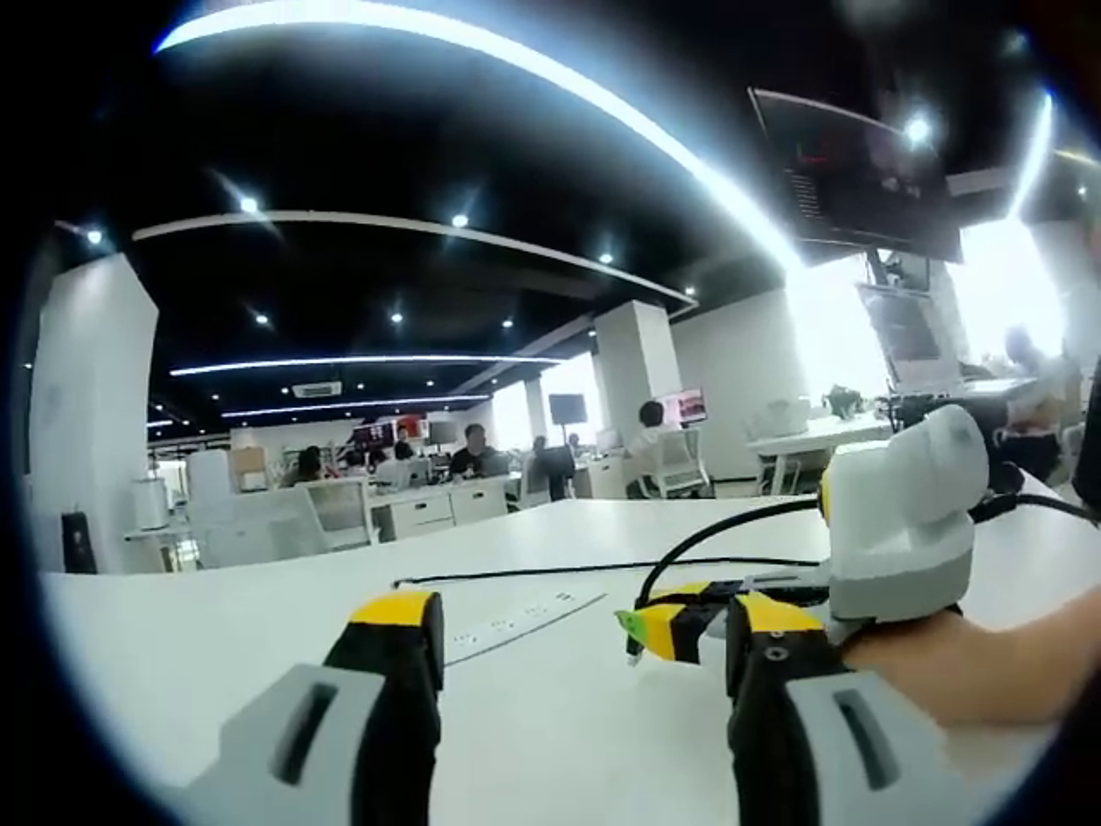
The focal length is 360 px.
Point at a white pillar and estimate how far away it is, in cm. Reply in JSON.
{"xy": [640, 369], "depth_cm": 437.0}
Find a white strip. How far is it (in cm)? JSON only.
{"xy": [740, 202], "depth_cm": 225.7}
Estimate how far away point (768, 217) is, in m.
2.892
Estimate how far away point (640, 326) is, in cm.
437.7
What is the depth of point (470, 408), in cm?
632.4
